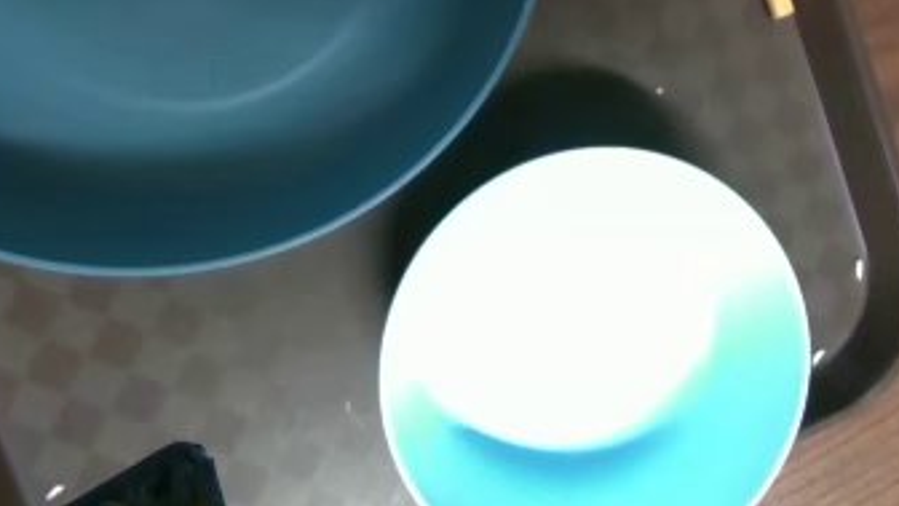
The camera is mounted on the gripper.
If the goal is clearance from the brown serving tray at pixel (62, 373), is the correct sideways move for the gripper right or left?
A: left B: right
B
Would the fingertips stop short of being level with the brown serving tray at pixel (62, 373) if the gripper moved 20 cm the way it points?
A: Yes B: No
B
